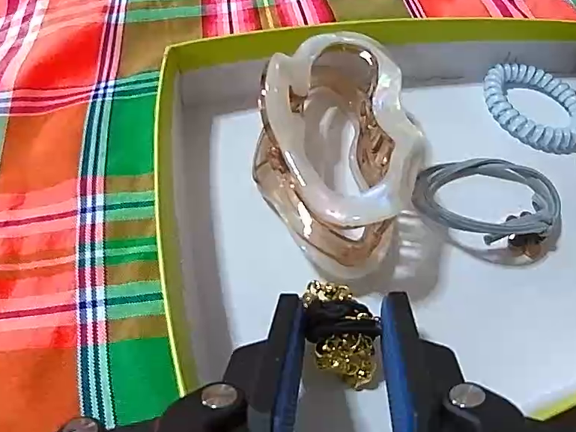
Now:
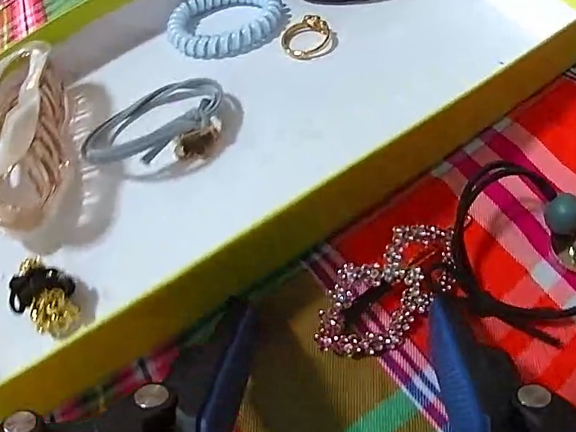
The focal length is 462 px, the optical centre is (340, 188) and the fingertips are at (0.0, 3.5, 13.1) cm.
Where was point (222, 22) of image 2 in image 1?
[538, 110]
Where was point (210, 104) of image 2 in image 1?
[552, 208]
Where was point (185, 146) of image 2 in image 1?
[521, 239]
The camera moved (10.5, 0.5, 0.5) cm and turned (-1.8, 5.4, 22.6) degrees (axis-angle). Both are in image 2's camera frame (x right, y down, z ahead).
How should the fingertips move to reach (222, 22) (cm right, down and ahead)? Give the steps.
Match in image 1: (538, 110)
Lens distortion: too large to triangulate
Estimated depth ≈ 20.6 cm
Right of the camera ≈ -5.6 cm
Down from the camera ≈ -7.9 cm
From the fingertips = (right, down, depth) - fingertips = (-5.6, -7.9, 20.6) - (0.0, 3.5, 13.1) = (-5.6, -11.4, 7.5) cm
Between the fingers? no
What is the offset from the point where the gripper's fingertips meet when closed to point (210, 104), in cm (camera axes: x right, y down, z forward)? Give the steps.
Match in image 1: (552, 208)
Lens distortion: significant, but it mostly cancels in the depth
Corrected for the turn = (552, 208) rotated by (1.8, -5.4, -22.6) degrees = (492, 122)
Shift in x = 492 - 210 = 282 px
Pixels from centre = 492 - 340 = 152 px
Depth = (focal length × move right - pixels from centre × move ahead) / shift = (462 × 10.5 - 152 × 0.5) / 282 = (4851 - 76) / 282 = 4775 / 282 = 16.9 cm
Right of the camera ≈ -4.9 cm
Down from the camera ≈ -3.2 cm
From the fingertips = (right, down, depth) - fingertips = (-4.9, -3.2, 16.9) - (0.0, 3.5, 13.1) = (-4.9, -6.7, 3.8) cm
Between the fingers? no
